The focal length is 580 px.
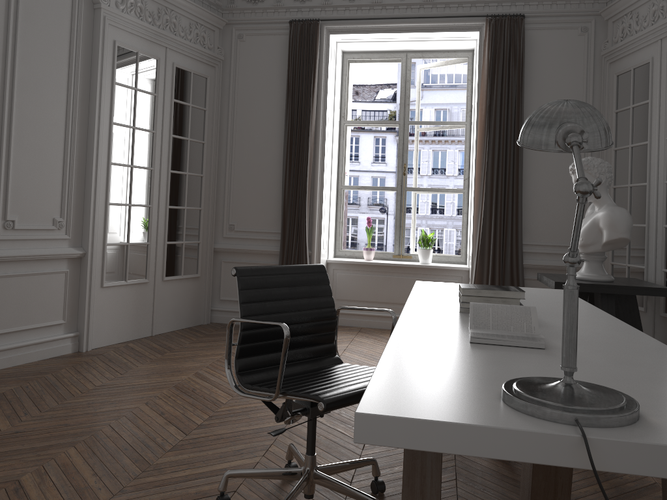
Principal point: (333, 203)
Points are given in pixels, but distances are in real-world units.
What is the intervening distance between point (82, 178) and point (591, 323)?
383cm

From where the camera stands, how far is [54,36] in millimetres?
4297

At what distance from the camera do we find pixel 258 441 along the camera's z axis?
9.40 feet

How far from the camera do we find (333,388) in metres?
1.92

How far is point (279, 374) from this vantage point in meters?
1.92

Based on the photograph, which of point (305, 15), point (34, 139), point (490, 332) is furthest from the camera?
point (305, 15)

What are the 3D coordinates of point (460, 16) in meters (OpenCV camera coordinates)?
(1.22, -1.79, 5.53)

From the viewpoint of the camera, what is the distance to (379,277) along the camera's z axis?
604cm

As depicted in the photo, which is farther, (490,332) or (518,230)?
(518,230)

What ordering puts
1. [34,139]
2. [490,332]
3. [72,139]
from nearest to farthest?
[490,332]
[34,139]
[72,139]

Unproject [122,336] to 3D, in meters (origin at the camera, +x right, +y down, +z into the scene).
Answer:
(-1.79, 1.13, 4.89)

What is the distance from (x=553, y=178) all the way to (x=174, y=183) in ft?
11.7

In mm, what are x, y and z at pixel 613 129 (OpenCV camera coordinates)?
(2472, -653, 5076)

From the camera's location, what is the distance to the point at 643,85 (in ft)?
15.5

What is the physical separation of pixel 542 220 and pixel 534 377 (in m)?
4.39

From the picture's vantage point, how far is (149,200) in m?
5.14

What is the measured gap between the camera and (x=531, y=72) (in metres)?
5.49

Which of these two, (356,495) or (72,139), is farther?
(72,139)

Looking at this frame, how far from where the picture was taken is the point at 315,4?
5882 mm

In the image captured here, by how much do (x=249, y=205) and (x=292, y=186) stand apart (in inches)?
20.7

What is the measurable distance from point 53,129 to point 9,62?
0.55 m

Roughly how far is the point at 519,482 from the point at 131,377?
2556 millimetres

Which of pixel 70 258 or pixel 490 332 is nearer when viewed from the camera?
pixel 490 332
